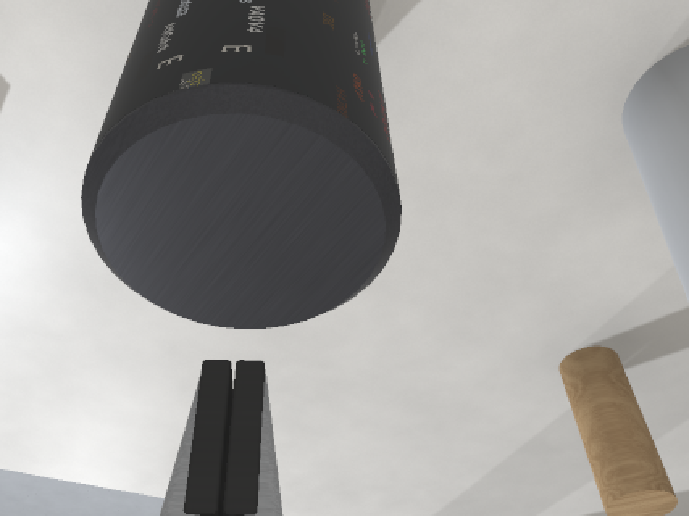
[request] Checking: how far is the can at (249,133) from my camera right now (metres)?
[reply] about 0.141 metres
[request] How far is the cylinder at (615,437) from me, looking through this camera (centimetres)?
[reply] about 33.6 centimetres
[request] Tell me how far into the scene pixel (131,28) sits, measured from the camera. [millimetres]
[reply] about 238 millimetres
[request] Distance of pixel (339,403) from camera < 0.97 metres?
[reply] yep
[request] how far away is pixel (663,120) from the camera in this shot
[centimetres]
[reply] about 24.1 centimetres
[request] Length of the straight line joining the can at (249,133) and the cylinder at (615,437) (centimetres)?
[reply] about 26.5 centimetres
